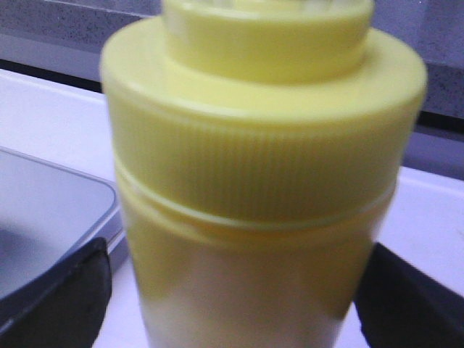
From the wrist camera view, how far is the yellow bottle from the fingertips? My estimate: 6.8 cm.
